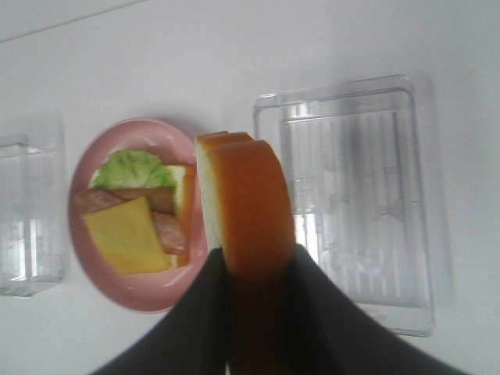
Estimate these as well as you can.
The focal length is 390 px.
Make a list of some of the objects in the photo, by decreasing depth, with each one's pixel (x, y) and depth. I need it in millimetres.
clear plastic container: [33, 191], 523 mm
brown sausage: [89, 201], 437 mm
pink plate: [159, 291], 429 mm
green lettuce: [128, 168], 428 mm
yellow cheese slice: [125, 234], 418 mm
brown sausage: [160, 200], 404 mm
brown sausage: [171, 234], 396 mm
clear plastic container: [348, 153], 360 mm

